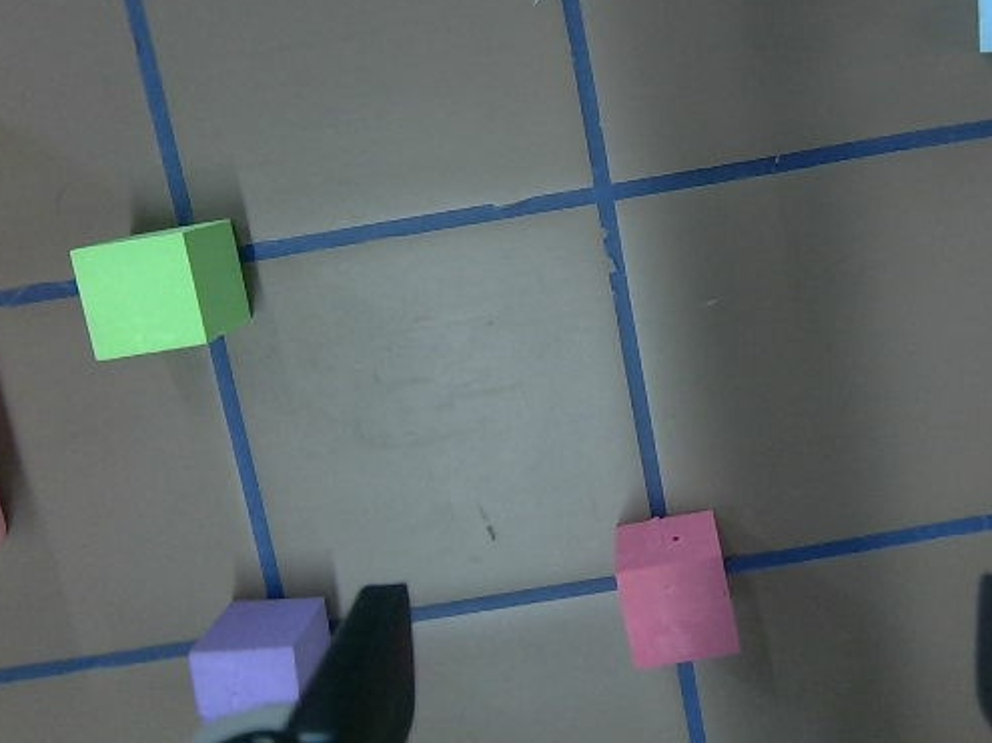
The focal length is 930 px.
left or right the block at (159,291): Left.
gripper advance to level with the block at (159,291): 12.0 in.
